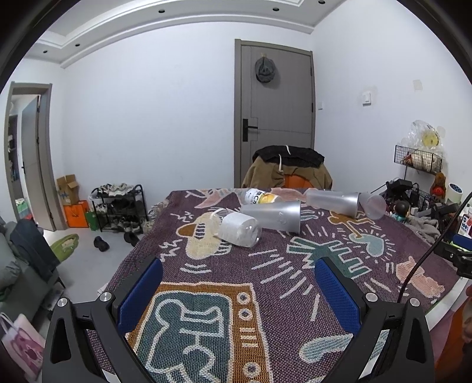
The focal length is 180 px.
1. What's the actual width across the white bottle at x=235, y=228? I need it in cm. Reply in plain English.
From the image, the width of the white bottle at x=235, y=228 is estimated at 6.7 cm.
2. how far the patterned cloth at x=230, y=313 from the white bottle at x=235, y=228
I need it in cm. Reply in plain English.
Taking depth into account, the patterned cloth at x=230, y=313 and the white bottle at x=235, y=228 are 17.8 cm apart.
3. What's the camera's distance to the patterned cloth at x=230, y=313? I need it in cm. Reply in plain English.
In this image, the depth of the patterned cloth at x=230, y=313 is roughly 22.9 cm.
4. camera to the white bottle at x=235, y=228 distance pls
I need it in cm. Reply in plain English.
Along the camera's viewing axis, the white bottle at x=235, y=228 is 37.0 cm out.
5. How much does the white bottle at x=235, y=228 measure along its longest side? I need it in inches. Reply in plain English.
Tip to tip, the white bottle at x=235, y=228 measures about 4.6 in.
